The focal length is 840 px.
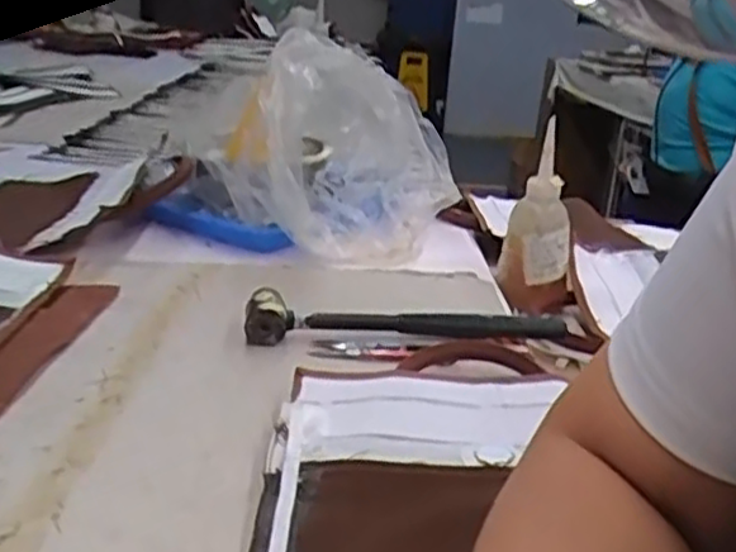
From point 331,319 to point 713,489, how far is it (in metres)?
0.370

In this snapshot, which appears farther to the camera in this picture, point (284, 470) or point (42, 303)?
point (42, 303)

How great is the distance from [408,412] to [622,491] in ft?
0.699

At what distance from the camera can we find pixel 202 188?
85.9 centimetres

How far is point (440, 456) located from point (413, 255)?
39.2cm

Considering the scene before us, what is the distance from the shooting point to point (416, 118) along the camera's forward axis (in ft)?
3.426

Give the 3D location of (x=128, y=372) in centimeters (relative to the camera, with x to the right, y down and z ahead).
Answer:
(-16.2, 6.5, 57.2)

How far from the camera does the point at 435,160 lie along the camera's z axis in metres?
1.040

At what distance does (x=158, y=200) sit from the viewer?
0.821m

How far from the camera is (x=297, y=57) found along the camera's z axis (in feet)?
2.802

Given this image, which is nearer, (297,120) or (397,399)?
(397,399)

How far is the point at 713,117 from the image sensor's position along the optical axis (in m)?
1.925

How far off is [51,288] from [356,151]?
0.475 m

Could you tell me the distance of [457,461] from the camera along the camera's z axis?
0.462 metres

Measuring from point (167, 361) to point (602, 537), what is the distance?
0.385 meters

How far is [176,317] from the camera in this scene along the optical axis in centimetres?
64.6

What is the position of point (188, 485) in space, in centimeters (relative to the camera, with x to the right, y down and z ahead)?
(-9.5, 11.1, 44.7)

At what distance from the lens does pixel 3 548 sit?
38.9 cm

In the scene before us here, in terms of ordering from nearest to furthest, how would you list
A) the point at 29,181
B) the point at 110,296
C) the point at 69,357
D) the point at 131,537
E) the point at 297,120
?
the point at 131,537 → the point at 69,357 → the point at 110,296 → the point at 297,120 → the point at 29,181

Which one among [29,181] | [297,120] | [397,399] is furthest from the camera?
[29,181]

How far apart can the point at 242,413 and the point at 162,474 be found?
8.7cm

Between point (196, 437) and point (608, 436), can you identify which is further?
point (196, 437)

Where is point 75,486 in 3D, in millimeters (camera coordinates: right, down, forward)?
(-151, 109, 439)
